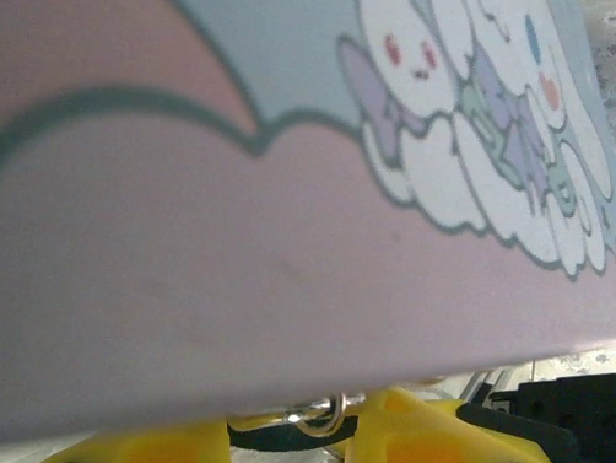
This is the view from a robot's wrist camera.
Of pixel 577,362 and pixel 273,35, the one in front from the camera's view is pixel 273,35.
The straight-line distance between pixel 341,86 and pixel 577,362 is 70 cm.
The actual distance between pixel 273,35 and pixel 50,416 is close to 5 cm.
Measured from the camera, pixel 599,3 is 51 cm away.
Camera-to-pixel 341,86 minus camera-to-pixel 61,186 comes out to 3 cm.
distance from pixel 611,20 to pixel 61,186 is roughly 62 cm
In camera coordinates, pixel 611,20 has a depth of 51 cm.
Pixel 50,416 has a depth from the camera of 4 cm.
